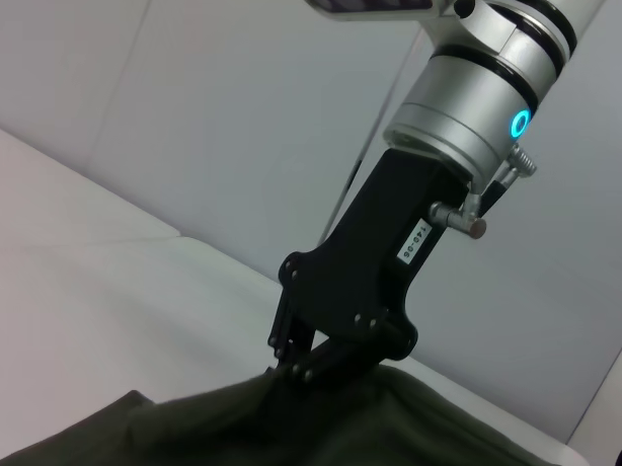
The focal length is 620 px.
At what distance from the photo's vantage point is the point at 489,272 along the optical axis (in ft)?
2.496

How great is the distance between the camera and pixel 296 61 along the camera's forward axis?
32.05 inches

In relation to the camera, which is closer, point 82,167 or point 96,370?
point 96,370

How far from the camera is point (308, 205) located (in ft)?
2.708

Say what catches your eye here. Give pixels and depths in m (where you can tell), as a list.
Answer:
- white bench (101, 282): 0.582 m
- navy green shirt (324, 424)

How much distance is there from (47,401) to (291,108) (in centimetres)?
53.9

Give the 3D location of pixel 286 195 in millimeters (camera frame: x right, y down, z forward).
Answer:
(-34, -52, 834)

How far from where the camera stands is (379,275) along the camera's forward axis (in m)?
0.321

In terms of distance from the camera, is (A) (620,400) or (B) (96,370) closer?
(B) (96,370)

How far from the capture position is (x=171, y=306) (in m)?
0.599

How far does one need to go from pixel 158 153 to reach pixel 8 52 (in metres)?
0.290

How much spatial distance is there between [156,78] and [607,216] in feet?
2.013

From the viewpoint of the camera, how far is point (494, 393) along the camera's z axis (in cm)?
76.7

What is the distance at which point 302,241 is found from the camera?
2.729 ft

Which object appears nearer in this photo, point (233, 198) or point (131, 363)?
point (131, 363)

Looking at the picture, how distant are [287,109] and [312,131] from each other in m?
0.046

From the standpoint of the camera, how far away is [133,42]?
2.893ft

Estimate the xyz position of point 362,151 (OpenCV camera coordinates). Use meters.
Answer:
(0.066, -0.106, 0.800)
